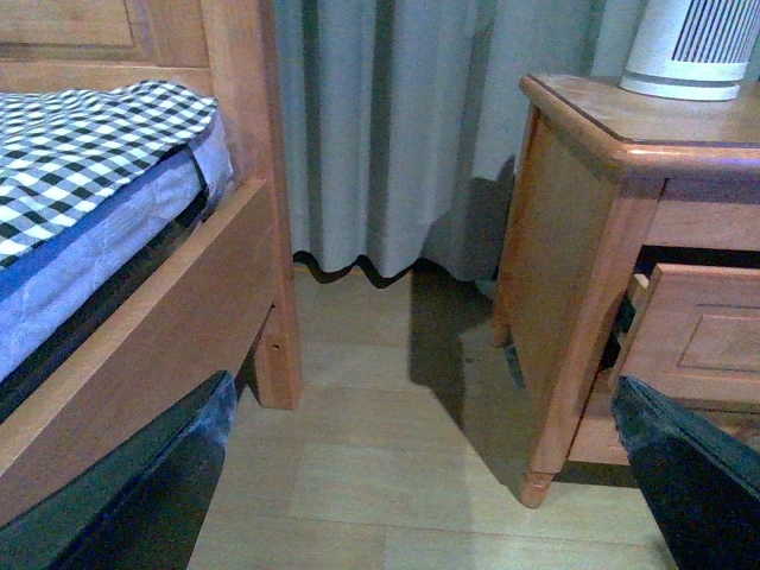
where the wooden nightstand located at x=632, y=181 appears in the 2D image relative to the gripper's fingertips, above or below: above
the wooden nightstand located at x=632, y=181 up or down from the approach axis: down
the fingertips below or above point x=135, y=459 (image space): above
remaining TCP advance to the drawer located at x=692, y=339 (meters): 0.282
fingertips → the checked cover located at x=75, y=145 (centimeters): 34.3
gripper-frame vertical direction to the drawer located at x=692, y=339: down
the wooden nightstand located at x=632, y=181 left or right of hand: right
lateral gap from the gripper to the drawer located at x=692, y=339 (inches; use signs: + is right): +11.3
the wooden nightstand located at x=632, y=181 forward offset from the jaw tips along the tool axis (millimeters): 303
